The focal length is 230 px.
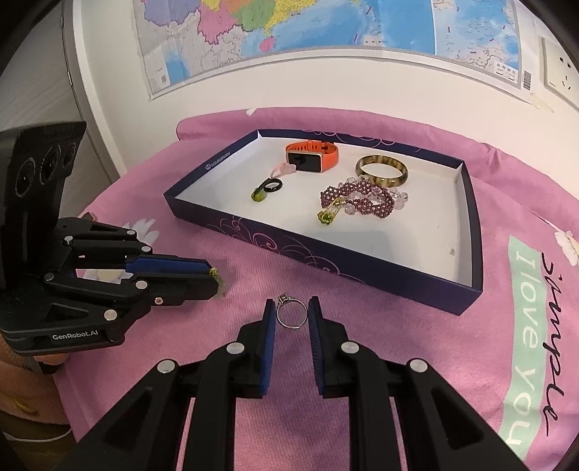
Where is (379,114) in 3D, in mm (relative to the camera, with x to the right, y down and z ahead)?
(137, -188, 293)

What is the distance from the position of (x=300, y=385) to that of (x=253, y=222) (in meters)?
0.114

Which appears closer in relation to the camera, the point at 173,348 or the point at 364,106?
the point at 173,348

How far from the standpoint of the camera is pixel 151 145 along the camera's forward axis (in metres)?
0.757

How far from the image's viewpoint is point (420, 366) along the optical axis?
5.9 centimetres

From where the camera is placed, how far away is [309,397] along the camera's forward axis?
0.100m

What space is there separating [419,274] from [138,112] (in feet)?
3.306

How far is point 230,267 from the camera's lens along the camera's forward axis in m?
0.176

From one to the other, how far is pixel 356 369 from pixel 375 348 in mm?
60

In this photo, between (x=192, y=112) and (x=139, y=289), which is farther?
(x=192, y=112)

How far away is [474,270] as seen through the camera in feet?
0.373

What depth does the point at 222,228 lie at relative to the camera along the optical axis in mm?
199

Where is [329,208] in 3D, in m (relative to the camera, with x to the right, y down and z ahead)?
(0.035, -0.024, 0.196)

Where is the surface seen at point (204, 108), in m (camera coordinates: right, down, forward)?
(-0.217, -0.328, 0.486)

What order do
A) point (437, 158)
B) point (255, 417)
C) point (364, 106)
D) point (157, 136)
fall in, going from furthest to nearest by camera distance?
point (157, 136) > point (364, 106) > point (437, 158) > point (255, 417)

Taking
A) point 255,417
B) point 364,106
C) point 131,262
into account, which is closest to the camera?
point 255,417

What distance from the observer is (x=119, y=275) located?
0.187 metres

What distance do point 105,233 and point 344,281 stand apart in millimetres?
180

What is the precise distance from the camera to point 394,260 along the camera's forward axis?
157 millimetres

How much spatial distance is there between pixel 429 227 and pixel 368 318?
107 mm

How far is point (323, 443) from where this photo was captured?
0.259 ft

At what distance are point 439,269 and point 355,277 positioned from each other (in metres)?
0.070

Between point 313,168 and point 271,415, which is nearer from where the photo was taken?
point 271,415
